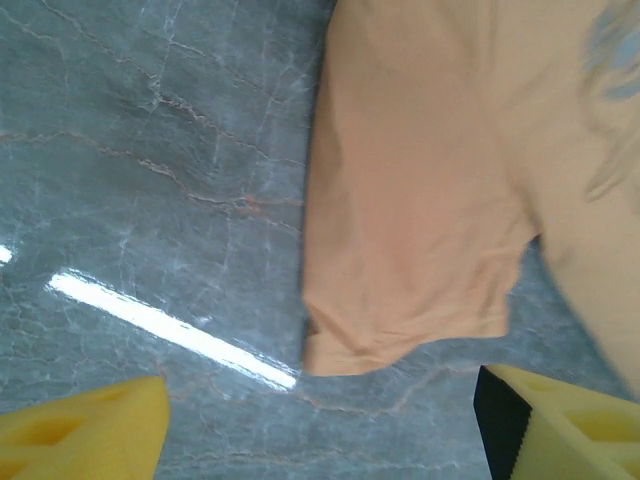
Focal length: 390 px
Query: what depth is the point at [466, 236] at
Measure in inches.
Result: About 8.7 inches.
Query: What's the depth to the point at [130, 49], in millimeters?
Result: About 145 millimeters.
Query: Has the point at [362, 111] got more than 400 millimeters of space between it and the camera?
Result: Nope.
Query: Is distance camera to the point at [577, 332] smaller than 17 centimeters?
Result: Nope.
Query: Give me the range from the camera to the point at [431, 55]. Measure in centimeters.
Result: About 18.3 centimeters.
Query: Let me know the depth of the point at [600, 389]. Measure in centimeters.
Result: About 33.8 centimeters.
